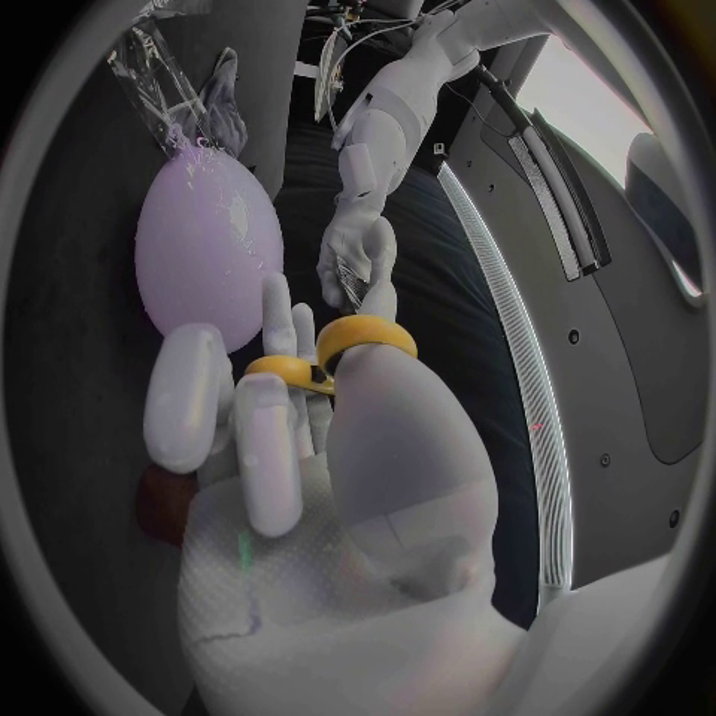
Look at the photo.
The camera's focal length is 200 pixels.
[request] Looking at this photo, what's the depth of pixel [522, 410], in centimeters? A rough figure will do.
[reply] Somewhere near 106 centimeters.
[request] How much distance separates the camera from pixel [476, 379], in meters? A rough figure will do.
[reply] Around 1.04 meters.
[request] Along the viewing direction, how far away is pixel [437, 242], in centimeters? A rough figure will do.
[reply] I'd estimate 143 centimeters.
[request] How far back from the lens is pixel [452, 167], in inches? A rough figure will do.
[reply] Estimated at 74 inches.
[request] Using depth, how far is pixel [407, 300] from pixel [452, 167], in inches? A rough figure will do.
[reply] It's about 80 inches.
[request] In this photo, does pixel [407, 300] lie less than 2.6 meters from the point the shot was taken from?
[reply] Yes.
